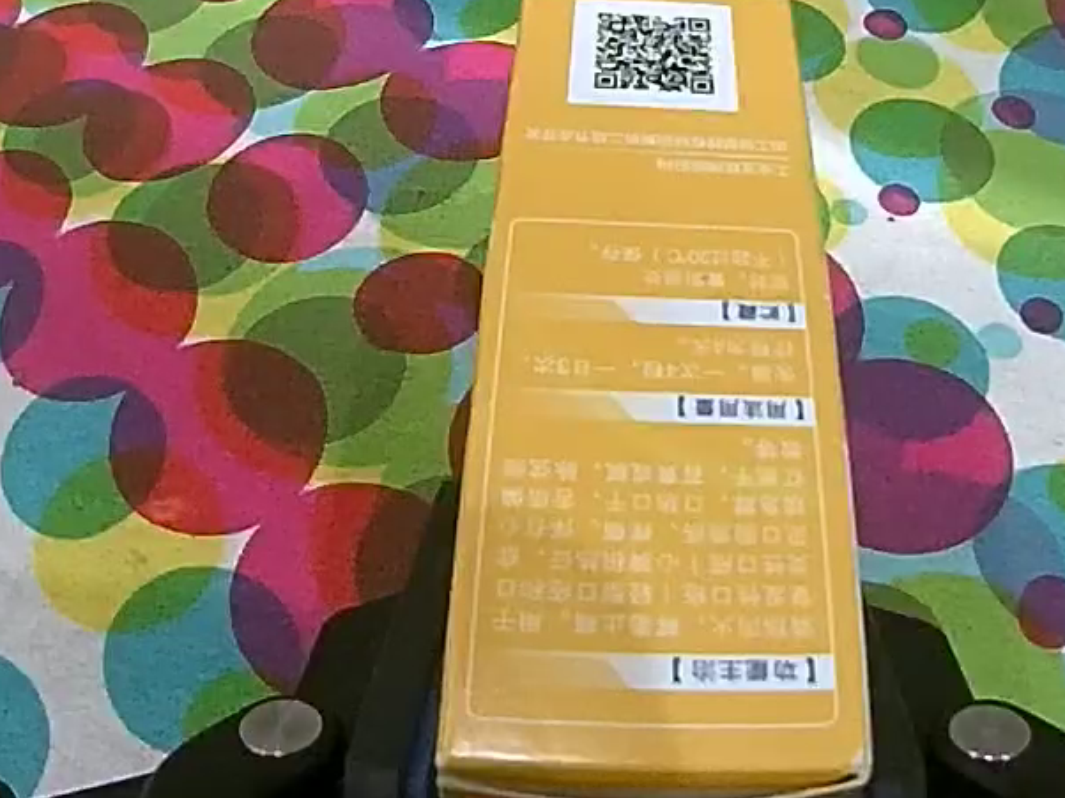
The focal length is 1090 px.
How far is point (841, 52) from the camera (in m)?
0.19
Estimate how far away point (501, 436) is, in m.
0.08
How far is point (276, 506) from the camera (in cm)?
12.8
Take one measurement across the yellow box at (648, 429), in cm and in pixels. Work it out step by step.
True size ≈ 2.9 cm
Endpoints: (471, 429), (841, 429)
Apparent size = 841 − 471 = 370 px
